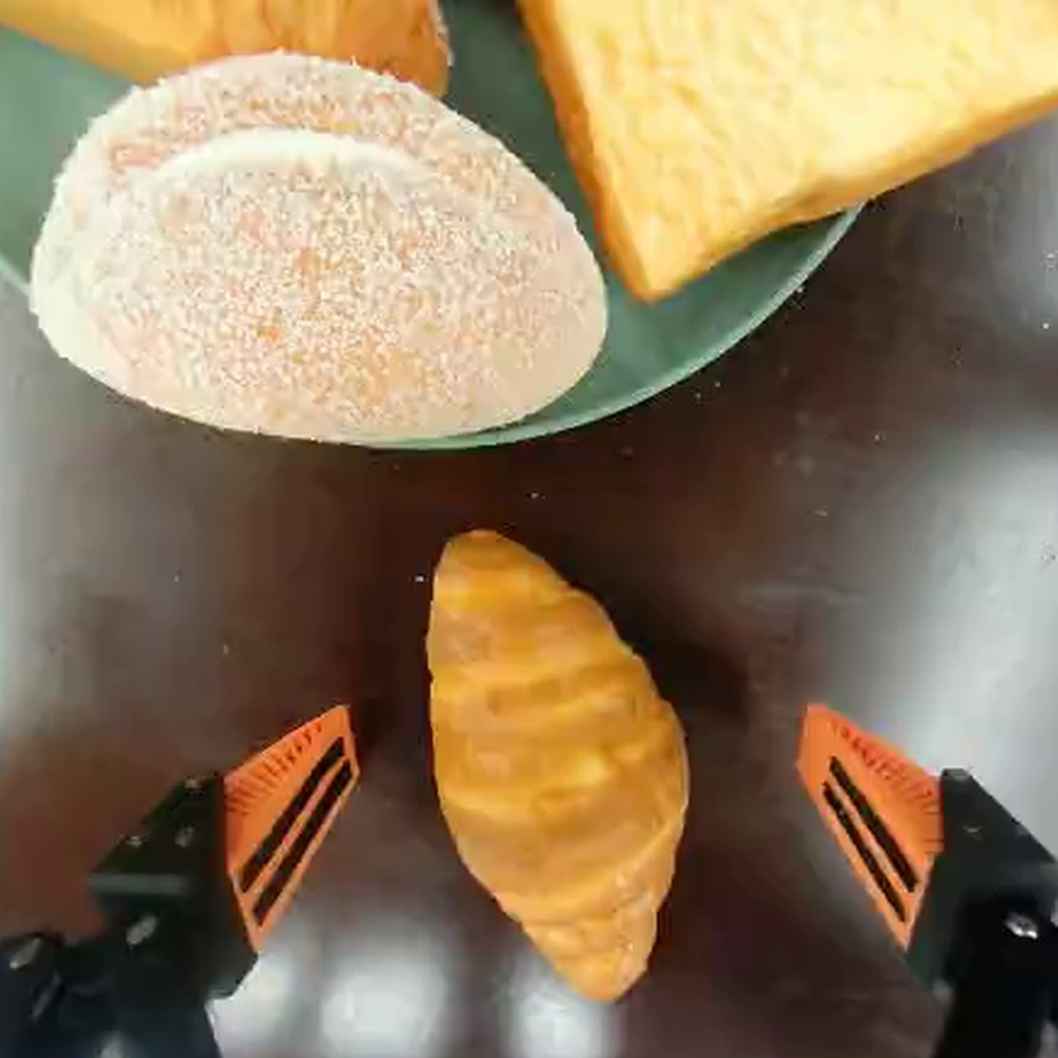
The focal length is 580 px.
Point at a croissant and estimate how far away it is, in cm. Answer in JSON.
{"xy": [555, 764], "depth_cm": 14.1}
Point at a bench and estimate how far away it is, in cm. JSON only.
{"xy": [96, 584], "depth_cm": 16.3}
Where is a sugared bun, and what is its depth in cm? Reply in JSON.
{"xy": [324, 254], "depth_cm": 9.3}
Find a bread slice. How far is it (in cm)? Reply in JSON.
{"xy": [798, 108], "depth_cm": 11.7}
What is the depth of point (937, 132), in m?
0.12
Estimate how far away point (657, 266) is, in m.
0.13
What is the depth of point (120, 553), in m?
0.16
